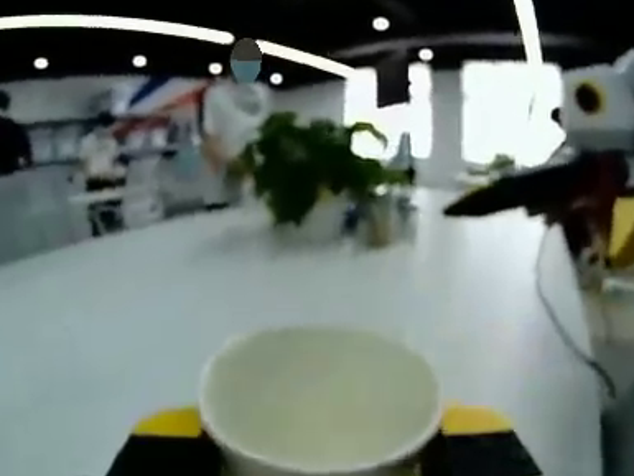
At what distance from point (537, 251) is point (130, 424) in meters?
0.831

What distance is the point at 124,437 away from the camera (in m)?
0.219

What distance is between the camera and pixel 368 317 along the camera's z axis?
0.439 meters

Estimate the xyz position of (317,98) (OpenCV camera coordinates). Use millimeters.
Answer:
(8, -2664, 6325)

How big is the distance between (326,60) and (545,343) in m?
5.824

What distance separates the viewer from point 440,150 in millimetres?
5353

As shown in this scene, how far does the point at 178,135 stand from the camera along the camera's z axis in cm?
431.1

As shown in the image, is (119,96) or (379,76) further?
(119,96)

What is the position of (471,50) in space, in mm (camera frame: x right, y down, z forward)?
(2473, -3035, 4663)

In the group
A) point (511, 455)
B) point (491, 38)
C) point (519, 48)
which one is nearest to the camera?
point (511, 455)

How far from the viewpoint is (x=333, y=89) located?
6.119 m

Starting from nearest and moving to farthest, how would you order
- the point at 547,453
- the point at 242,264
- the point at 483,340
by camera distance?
1. the point at 547,453
2. the point at 483,340
3. the point at 242,264

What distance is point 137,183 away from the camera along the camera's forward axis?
247.3 centimetres

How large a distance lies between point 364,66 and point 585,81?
642.0 centimetres

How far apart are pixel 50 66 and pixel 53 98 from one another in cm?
48.3

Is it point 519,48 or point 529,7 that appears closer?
point 529,7

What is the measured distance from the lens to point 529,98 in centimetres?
428.9

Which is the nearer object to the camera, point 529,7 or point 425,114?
point 529,7

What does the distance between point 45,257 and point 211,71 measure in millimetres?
5768

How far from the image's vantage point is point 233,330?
40.8cm

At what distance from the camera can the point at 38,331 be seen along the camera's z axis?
0.368 metres

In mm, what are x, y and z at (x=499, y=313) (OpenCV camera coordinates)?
(248, 100, 423)

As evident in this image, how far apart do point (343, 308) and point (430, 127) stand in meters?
5.592
